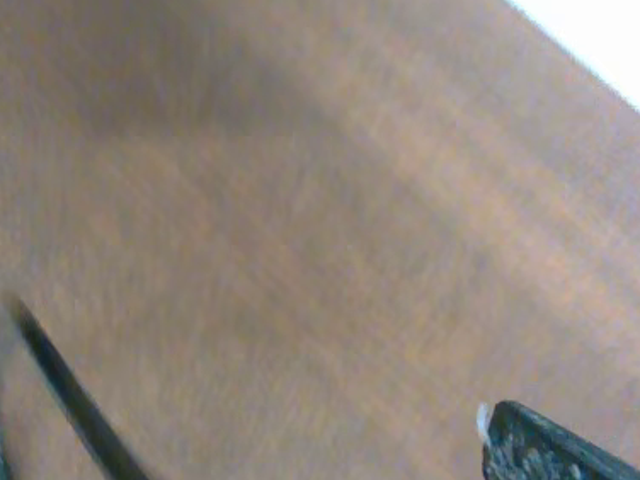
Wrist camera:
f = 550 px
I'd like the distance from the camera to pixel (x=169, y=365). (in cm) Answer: approximately 23 centimetres
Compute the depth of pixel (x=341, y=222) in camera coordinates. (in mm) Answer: approximately 272 millimetres
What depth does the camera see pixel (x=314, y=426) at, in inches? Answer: approximately 10 inches
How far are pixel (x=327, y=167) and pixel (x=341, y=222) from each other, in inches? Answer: approximately 1 inch
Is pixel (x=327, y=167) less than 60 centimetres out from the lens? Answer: yep
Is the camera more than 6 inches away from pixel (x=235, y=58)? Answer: yep
